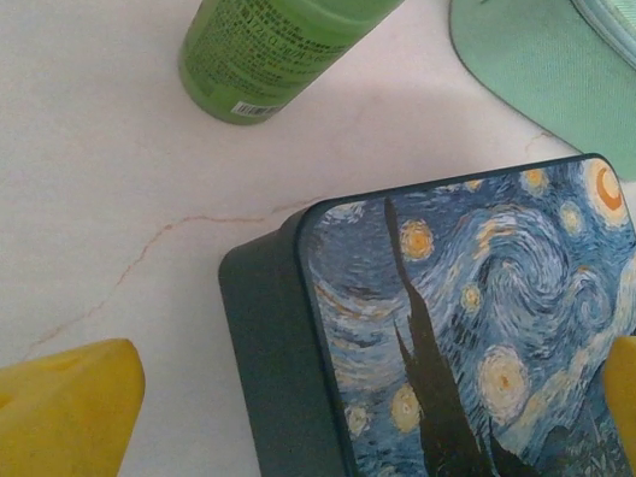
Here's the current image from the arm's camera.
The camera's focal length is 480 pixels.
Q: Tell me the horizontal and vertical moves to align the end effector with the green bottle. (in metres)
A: left: 0.019 m / up: 0.062 m
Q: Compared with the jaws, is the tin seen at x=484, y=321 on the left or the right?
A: right
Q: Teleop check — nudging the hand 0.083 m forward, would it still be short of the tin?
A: no
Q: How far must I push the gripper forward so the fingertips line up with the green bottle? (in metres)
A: 0.067 m
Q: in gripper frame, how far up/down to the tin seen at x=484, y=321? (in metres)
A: down: 0.033 m
